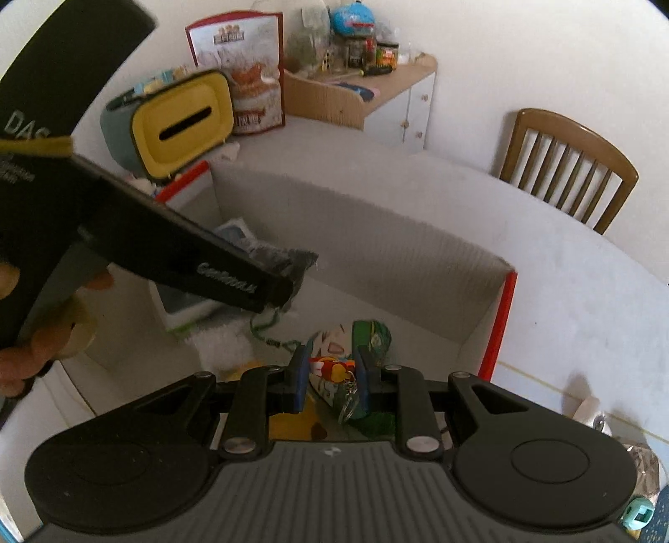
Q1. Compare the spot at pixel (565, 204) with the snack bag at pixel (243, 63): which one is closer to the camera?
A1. the snack bag at pixel (243, 63)

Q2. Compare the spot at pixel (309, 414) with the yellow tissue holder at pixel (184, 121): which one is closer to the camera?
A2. the spot at pixel (309, 414)

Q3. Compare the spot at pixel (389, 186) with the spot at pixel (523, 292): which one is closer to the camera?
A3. the spot at pixel (523, 292)

